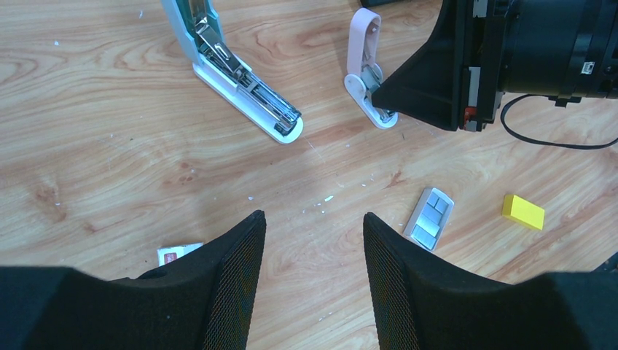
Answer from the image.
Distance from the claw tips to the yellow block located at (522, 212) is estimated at 0.31 metres.
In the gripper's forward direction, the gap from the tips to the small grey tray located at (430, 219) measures 0.09 metres.
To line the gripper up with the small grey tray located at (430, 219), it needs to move 0.11 metres to the right.
